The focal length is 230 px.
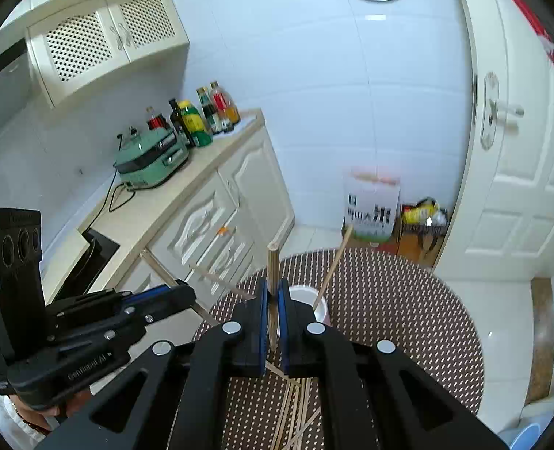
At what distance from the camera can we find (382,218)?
944 millimetres

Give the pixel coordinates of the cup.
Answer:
[308,301]

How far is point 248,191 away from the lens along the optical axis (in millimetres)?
1009

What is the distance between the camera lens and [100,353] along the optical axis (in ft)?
0.218

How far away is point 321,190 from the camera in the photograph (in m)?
1.212

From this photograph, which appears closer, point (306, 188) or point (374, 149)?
point (374, 149)

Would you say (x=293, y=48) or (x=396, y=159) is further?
(x=396, y=159)

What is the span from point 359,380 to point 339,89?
0.953 meters

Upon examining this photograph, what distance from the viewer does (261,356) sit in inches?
2.62

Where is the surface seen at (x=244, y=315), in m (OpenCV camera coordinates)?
(-0.013, 0.037, 0.087)

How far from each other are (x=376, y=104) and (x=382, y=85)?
0.092 meters

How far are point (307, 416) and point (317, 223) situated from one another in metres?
1.239

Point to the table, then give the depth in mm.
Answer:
(400, 312), 327 mm

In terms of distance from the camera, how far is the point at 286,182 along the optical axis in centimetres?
128.4

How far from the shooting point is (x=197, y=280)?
0.800 meters

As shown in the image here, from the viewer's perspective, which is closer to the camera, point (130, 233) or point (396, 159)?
point (130, 233)

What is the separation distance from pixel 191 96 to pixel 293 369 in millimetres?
1353

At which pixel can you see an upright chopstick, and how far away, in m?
(272, 279), 0.112 m

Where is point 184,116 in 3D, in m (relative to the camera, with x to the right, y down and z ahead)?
(-0.397, -0.468, 0.833)

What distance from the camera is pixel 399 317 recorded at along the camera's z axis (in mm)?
321
